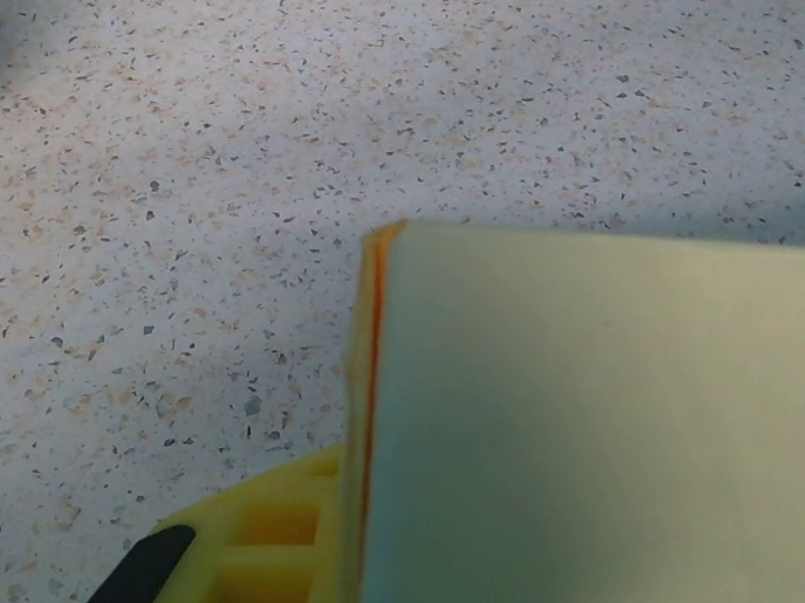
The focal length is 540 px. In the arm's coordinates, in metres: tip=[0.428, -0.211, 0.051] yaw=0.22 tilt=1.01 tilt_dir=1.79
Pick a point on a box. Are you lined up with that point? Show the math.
Box: at (580, 428)
Where the gripper would land, going straight down: (381, 472)
Offset right in the picture ~ 0.017 m
Offset up in the picture ~ -0.007 m, ignoring height (the point only appears above the landing spot because of the viewpoint)
Picture right, in the arm's axes = (cos(yaw), sin(yaw)) = (cos(0.22), sin(0.22)) = (0.976, 0.218)
Picture up, in the arm's axes = (-sin(yaw), cos(yaw)) = (-0.218, 0.976)
Move = offset right * picture right + offset up * picture up = 0.017 * (0.976, 0.218) + (-0.007) * (-0.218, 0.976) = (0.018, -0.003) m
New position = tip + move = (0.428, -0.211) + (0.018, -0.003) = (0.446, -0.214) m
Length of the move = sqrt(0.018**2 + (-0.003)**2) = 0.018 m
Lined up (within 0.02 m)? 0.018 < 0.02, so yes
